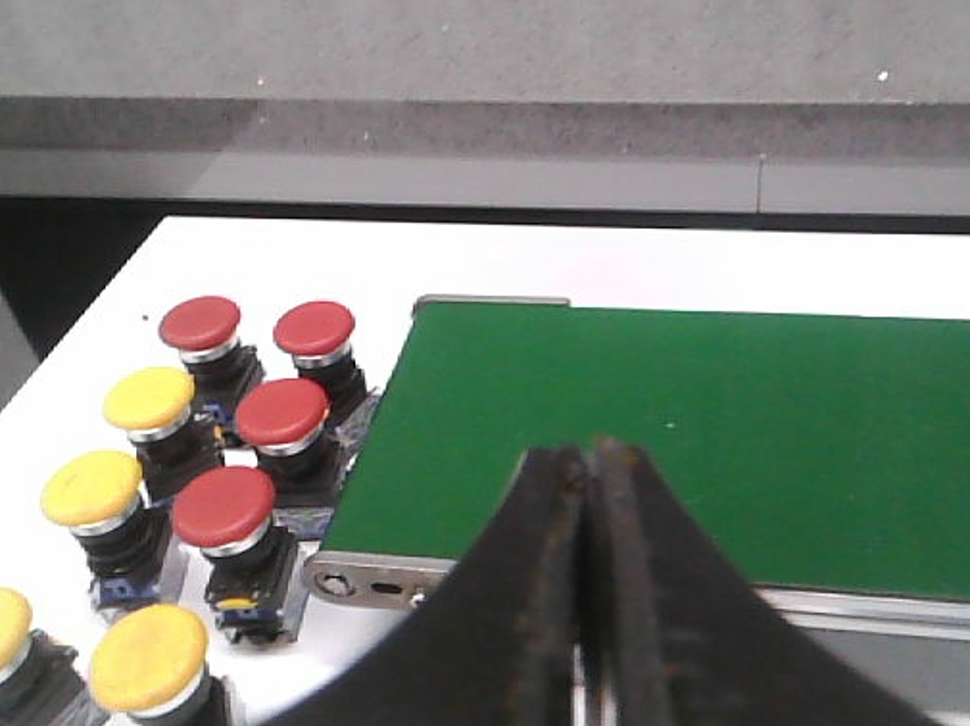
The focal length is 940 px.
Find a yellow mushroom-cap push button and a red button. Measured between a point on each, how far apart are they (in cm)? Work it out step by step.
Yellow mushroom-cap push button: pixel (31, 711), depth ≈ 34.4 cm
Red button: pixel (223, 504), depth ≈ 36.5 cm
Difference in the image plane ≈ 9.4 cm
Depth difference = 36.5 − 34.4 = 2.1 cm
Distance = √(difference in the image plane² + depth difference²) = √(9.4² + 2.1²) = 9.6 cm
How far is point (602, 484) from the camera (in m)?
0.105
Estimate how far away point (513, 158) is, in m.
0.606
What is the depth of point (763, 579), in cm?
33.0
